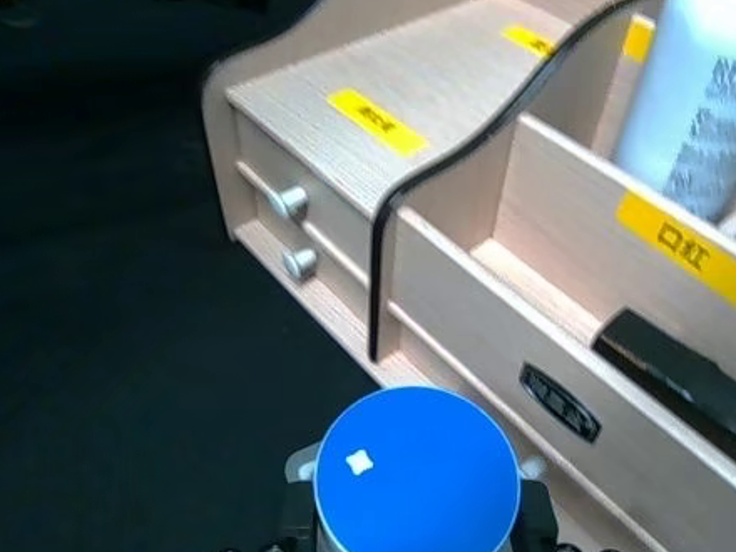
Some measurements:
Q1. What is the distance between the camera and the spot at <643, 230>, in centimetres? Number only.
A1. 21.4

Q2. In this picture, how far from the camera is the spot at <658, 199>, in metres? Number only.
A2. 0.206

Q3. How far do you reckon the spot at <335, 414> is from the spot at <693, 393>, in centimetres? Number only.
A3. 13.6

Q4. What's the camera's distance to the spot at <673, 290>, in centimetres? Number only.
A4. 21.5

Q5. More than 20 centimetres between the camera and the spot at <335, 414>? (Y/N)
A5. Y.

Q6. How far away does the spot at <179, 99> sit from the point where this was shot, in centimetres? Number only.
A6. 43.1

